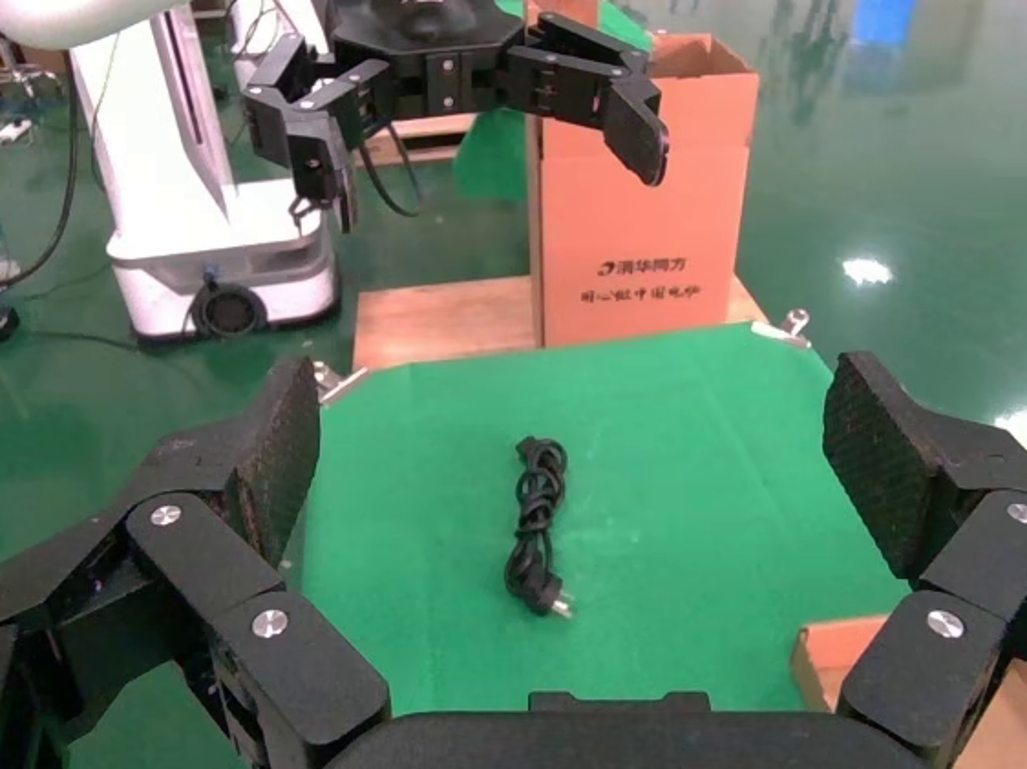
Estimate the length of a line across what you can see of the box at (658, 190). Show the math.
Physical size ~ 38.0 cm
Opposite edges: (532, 190), (742, 190)
Size in the image = 742 - 532 = 210 px
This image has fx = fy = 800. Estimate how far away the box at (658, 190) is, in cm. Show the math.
Depth = focal length * physical size / size in the image = 800 * 38.0 / 210 = 144.8 cm
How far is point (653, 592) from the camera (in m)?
0.684
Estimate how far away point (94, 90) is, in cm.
186.0
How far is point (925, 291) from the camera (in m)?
2.074
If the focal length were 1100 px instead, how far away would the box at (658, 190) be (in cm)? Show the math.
Depth = focal length * physical size / size in the image = 1100 * 38.0 / 210 = 199.0 cm
